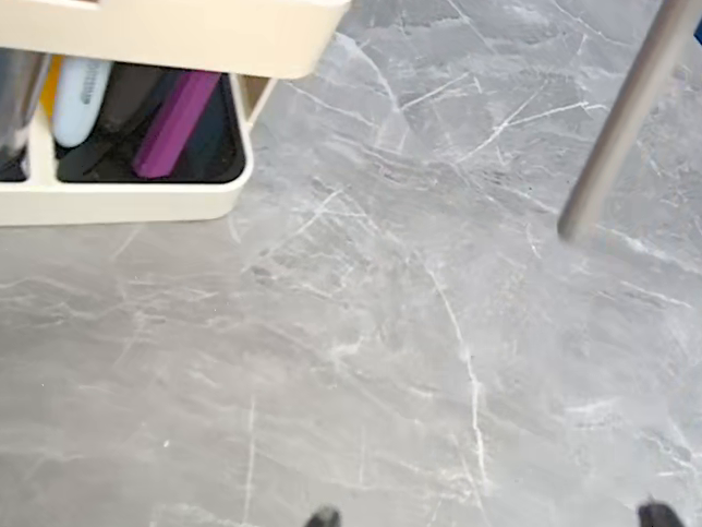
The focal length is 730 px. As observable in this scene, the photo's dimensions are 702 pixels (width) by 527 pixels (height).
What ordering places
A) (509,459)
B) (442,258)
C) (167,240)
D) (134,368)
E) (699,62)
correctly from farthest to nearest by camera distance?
(699,62) > (442,258) > (509,459) > (167,240) > (134,368)

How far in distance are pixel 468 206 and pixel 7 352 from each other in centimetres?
20.2

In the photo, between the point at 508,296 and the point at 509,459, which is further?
the point at 508,296

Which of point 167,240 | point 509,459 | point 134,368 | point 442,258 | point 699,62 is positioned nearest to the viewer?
point 134,368

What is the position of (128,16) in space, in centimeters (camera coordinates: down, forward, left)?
(-6.2, 20.0, 5.7)

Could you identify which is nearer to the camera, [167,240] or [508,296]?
[167,240]

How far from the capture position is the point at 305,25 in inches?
8.59

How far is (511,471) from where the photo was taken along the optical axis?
0.308 metres

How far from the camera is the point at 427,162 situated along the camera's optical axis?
0.369m

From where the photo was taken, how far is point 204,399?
0.890 ft

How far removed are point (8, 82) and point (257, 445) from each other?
0.133m

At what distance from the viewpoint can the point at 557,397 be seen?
0.336 metres

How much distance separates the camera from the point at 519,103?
42.9 centimetres

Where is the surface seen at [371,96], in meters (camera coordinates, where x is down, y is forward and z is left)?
(-0.081, 0.374, -0.011)

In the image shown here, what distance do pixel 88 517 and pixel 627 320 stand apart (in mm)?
260

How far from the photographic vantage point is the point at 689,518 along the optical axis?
0.337 metres

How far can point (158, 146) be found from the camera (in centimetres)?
27.5

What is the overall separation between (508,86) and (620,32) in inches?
6.59

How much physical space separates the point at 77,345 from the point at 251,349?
56mm

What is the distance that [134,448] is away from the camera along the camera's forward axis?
25.6cm

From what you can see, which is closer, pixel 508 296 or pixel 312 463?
pixel 312 463

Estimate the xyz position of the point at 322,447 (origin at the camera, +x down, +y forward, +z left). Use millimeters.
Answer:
(59, 280, 7)

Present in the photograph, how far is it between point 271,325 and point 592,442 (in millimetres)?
153
